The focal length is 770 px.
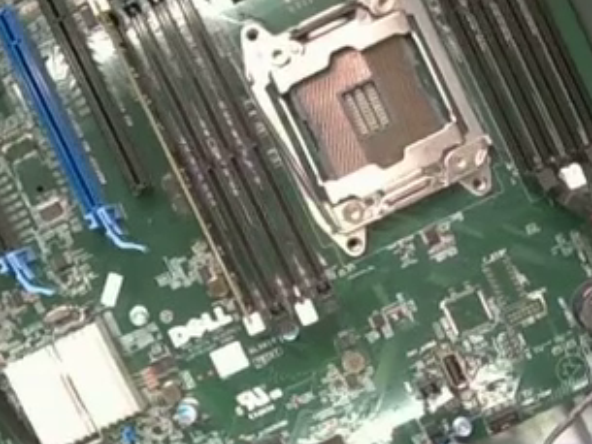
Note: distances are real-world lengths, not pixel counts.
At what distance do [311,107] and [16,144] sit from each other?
123 millimetres

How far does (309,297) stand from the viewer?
0.311m

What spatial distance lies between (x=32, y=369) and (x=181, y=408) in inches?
2.51

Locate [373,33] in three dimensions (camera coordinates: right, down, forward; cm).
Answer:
(3.0, -7.5, 30.8)

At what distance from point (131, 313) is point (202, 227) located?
1.86 inches

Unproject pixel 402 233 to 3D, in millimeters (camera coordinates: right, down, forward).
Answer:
(43, 5, 317)

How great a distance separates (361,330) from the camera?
1.042 feet

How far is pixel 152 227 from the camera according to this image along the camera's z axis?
12.37 inches

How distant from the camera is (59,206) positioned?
1.025 ft

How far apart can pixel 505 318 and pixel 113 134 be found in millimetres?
177

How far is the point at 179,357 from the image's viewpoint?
31.6cm

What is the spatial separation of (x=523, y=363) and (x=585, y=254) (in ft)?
0.167

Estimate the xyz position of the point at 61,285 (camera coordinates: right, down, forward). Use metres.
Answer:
(-0.099, 0.027, 0.314)

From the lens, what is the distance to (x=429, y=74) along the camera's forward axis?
31.2 cm

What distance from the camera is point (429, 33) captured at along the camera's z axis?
0.313 metres

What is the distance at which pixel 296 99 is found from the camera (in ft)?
1.022

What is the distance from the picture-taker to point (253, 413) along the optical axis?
317 millimetres

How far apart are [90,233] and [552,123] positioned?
0.193 meters
